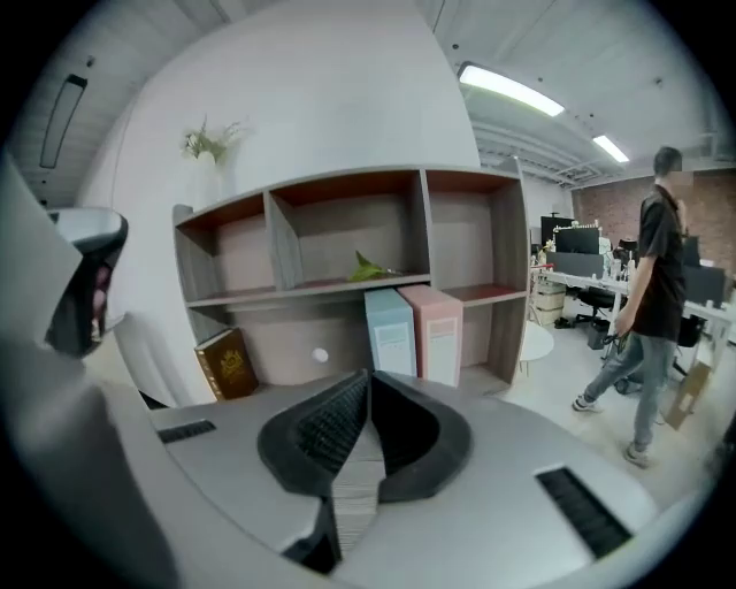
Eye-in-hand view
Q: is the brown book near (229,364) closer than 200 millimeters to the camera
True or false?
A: false
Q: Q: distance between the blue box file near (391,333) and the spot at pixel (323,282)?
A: distance from the blue box file near (391,333) to the spot at pixel (323,282) is roughly 238 millimeters
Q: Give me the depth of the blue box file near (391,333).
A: From the lens, the blue box file near (391,333) is about 202 millimeters away.
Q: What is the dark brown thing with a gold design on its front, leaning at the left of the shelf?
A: It looks like a thick brown book with gold decoration.
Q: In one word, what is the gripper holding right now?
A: Nothing
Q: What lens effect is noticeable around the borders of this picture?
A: Fisheye distortion with dark corners
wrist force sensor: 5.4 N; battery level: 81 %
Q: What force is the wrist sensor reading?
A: 5.4 N
